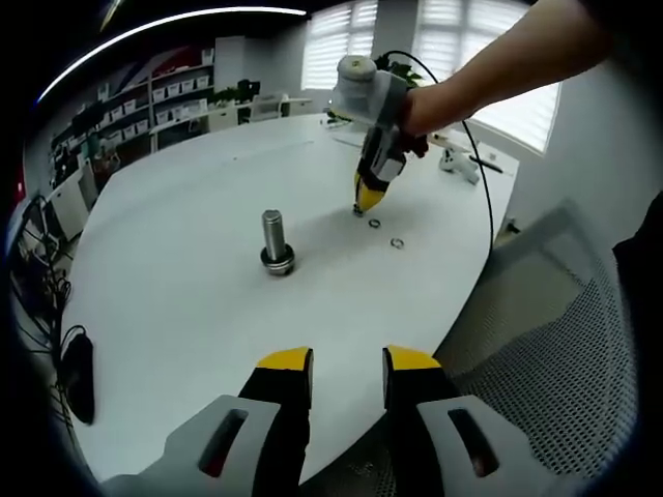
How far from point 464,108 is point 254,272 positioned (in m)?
0.301

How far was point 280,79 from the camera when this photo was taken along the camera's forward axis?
3.591 metres

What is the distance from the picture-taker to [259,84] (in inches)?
121.08

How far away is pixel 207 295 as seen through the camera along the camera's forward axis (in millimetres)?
196

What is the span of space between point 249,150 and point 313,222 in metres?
0.433

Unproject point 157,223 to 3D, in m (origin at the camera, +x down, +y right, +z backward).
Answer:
(-0.049, -0.325, -0.278)

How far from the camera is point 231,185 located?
1.244 ft

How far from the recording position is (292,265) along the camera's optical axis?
9.46 inches

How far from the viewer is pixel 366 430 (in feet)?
0.401

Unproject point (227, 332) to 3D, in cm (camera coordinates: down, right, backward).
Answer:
(7.5, -10.7, -17.0)

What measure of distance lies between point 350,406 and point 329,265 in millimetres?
151

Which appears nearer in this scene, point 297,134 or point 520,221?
point 297,134

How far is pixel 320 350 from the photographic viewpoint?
171 millimetres

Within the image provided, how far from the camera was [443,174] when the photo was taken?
0.540 meters

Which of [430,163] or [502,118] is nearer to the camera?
[430,163]

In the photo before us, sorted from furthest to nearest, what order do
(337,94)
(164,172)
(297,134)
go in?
(297,134)
(164,172)
(337,94)

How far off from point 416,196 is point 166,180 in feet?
1.992
